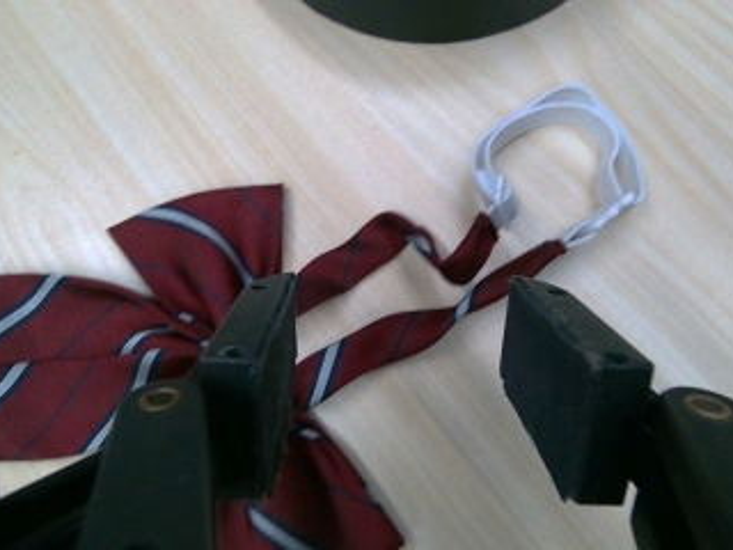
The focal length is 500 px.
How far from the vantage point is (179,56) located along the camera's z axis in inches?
7.37

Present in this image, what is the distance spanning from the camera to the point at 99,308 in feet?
0.53

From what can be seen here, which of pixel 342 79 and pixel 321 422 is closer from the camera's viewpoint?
pixel 321 422

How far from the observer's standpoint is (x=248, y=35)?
18.7 centimetres

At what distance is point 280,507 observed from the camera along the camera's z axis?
0.465 ft

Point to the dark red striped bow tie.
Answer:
[74,333]

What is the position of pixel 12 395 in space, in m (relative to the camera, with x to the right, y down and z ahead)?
(-0.116, 0.039, 0.158)

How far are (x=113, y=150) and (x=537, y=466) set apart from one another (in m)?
0.18

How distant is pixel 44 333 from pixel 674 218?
0.698ft

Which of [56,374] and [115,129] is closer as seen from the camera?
[56,374]

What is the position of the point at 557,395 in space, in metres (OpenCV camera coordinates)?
(0.031, 0.019, 0.081)

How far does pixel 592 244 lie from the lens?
0.545 feet

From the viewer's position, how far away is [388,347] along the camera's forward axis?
0.515 ft

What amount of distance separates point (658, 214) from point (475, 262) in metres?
0.06

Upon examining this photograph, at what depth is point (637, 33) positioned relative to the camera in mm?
179

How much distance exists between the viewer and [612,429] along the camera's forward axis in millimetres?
72

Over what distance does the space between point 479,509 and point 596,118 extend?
0.435 ft

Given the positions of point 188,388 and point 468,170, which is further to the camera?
point 468,170
